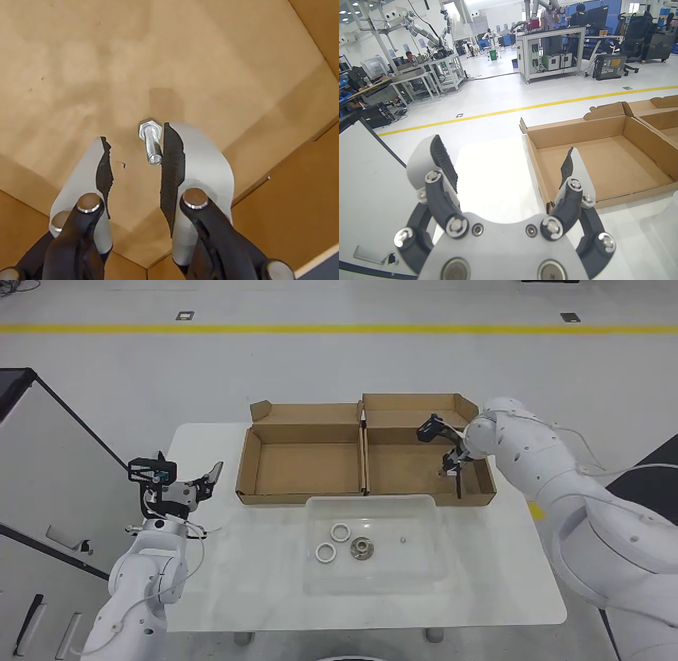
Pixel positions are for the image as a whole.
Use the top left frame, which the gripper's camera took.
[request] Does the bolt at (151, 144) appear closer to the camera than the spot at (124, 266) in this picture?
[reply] Yes.
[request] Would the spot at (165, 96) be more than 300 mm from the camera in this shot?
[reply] No.
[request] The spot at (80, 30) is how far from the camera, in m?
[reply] 0.127 m.
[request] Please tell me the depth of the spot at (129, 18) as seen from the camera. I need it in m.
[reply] 0.127 m.
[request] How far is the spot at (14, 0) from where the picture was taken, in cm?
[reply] 11.6 cm.
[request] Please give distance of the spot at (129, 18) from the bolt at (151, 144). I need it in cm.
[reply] 6.8 cm.
